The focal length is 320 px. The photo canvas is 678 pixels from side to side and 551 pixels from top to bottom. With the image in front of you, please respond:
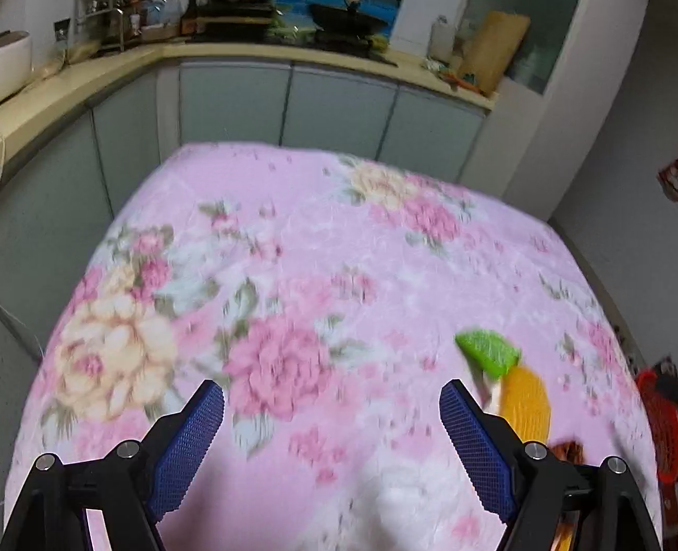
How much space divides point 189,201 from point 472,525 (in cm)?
38.3

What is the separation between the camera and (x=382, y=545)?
5.64 inches

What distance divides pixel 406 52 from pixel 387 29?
0.16 meters

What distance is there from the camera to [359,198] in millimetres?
379

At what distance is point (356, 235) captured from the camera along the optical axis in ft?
1.10

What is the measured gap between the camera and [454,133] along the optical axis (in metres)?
1.12

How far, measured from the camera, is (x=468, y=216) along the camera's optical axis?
42.3cm

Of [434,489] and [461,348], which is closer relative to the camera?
[434,489]

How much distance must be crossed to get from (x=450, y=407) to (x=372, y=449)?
0.370ft

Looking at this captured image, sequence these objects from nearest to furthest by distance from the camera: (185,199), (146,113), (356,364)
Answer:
(356,364)
(185,199)
(146,113)

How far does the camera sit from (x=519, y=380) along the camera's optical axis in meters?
0.21

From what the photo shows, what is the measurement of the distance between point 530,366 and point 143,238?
15.52 inches

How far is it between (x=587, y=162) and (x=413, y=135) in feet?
5.83

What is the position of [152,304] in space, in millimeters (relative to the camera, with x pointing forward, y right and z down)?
(222, -147, 20)

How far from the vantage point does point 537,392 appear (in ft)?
0.66

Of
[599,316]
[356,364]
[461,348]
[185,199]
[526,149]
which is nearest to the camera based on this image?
[356,364]

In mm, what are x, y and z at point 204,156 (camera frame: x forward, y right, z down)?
(368, -171, -156)

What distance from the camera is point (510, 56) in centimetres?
86.3

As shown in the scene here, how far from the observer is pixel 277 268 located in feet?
0.91

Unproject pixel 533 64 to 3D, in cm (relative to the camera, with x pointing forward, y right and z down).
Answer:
(78.7, 68.2, -75.6)

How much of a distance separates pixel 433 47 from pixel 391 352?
160.6cm

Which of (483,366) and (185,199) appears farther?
(185,199)

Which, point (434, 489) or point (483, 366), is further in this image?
point (483, 366)
